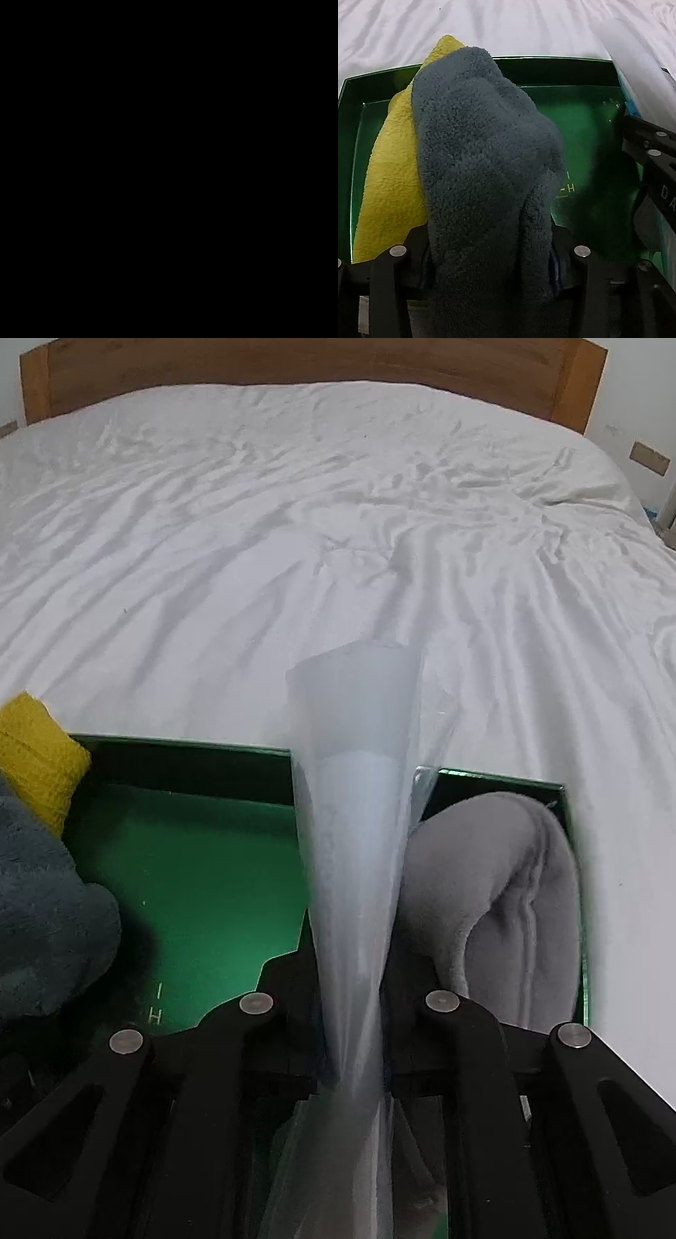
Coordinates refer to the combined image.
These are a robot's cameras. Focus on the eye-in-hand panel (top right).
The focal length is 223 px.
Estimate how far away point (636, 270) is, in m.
0.06
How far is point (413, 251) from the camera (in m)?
0.08
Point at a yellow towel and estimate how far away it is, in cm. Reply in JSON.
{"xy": [391, 169], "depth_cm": 9.3}
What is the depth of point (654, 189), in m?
0.08
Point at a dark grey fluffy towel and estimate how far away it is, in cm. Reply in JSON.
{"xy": [482, 154], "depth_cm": 7.8}
